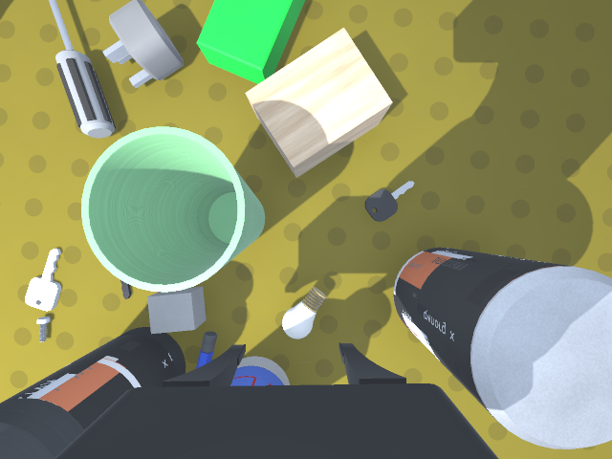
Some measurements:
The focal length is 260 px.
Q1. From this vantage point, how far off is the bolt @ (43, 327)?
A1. approx. 0.214 metres

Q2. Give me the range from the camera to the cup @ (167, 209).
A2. approx. 0.160 metres

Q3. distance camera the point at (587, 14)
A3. approx. 0.209 metres

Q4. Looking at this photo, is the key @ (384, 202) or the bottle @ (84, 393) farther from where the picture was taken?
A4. the key

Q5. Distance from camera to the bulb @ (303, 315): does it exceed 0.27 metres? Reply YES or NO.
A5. NO

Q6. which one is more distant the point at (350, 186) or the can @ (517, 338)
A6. the point at (350, 186)

